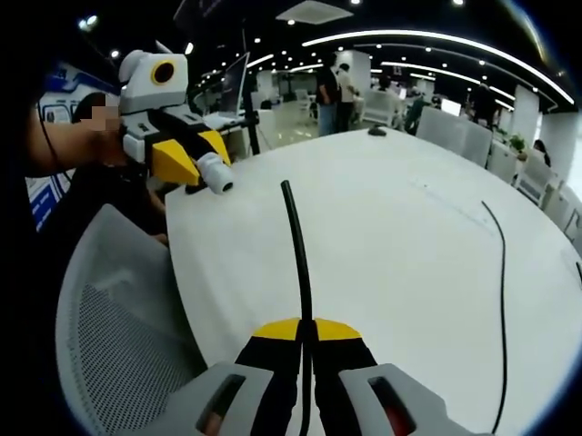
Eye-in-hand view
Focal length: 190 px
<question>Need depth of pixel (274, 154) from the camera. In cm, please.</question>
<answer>approx. 64.7 cm</answer>
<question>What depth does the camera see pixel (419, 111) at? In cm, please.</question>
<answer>approx. 176.9 cm</answer>
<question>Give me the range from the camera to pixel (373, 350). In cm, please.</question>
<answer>approx. 17.6 cm</answer>
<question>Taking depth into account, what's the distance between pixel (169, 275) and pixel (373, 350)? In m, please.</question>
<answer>approx. 0.341 m</answer>
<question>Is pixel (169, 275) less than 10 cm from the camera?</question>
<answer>no</answer>
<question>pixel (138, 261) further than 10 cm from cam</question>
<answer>yes</answer>
